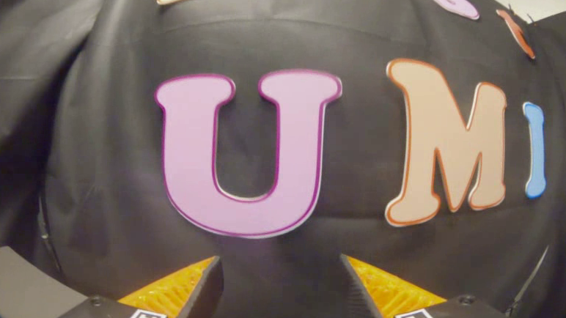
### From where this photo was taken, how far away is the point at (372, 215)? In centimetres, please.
34.5 cm

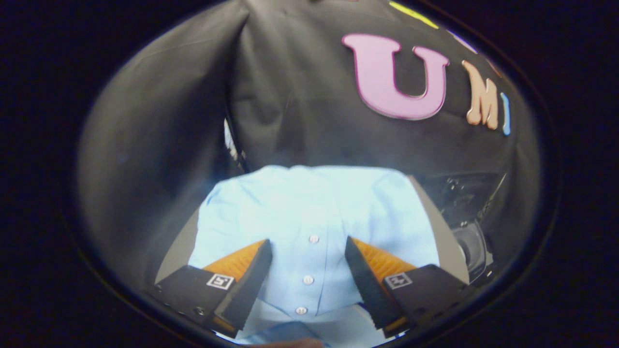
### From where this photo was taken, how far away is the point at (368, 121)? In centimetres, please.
38.3 cm

